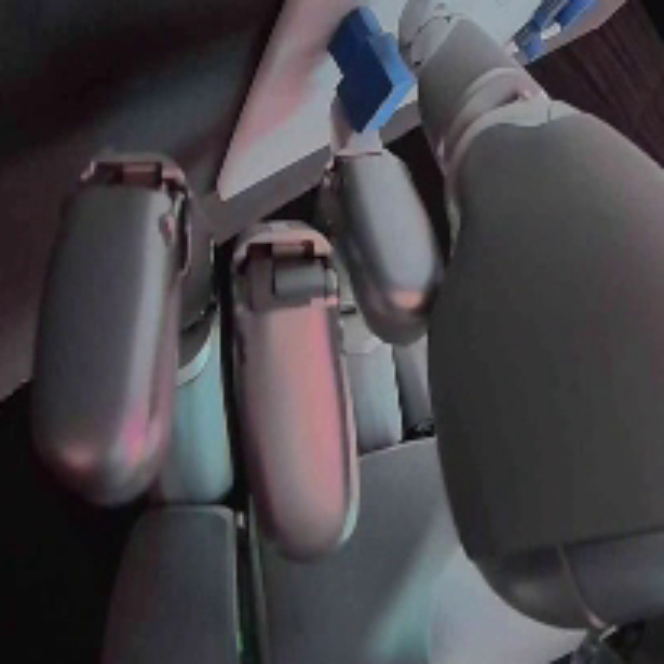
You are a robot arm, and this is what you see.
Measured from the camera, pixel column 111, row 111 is 9.9 cm away.
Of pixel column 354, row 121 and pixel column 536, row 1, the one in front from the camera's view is pixel column 354, row 121.
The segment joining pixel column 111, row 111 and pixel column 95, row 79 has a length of 1.4 cm.
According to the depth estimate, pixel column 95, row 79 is 8.5 cm from the camera.
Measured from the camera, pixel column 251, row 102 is 13.6 cm away.
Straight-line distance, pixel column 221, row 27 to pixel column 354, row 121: 3.9 cm.
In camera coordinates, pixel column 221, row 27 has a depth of 9.7 cm.
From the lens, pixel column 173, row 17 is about 8.4 cm away.
